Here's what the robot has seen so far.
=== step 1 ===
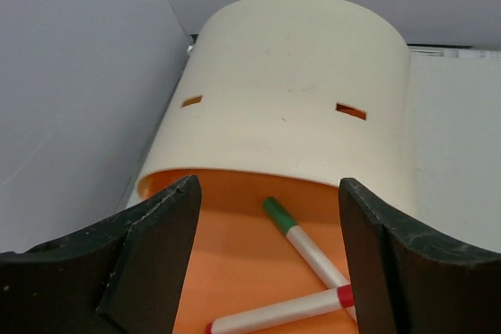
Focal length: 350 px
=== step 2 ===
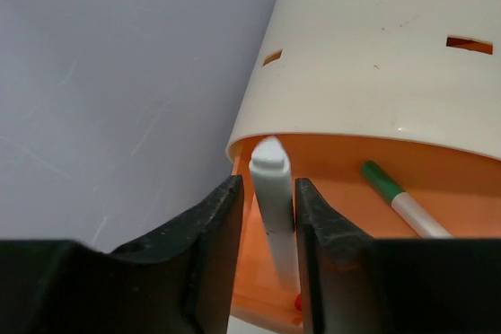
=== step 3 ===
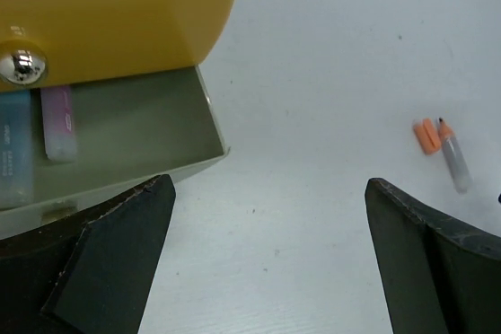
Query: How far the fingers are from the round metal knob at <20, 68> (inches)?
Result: approximately 5.1 inches
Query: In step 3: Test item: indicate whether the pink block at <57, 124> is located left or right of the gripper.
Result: left
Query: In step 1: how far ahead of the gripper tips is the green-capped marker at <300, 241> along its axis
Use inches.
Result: approximately 0.9 inches
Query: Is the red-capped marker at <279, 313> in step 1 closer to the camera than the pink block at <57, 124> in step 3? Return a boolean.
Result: true
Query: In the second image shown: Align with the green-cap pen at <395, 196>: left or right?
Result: right
